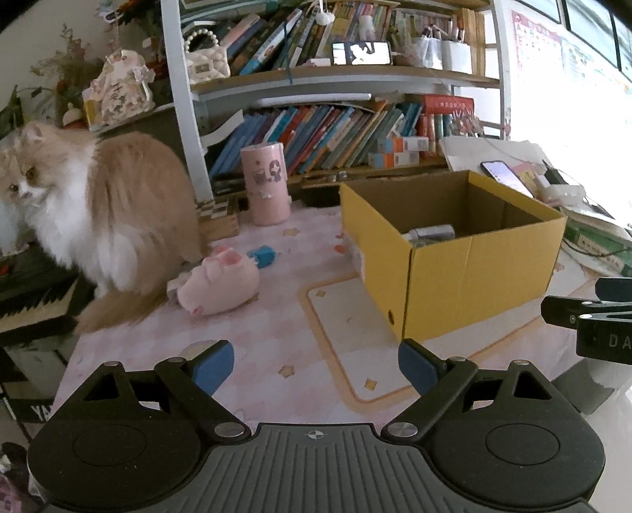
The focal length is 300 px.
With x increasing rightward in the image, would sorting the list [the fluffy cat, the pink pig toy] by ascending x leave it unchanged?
Yes
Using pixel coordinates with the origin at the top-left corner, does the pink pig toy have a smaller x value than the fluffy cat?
No
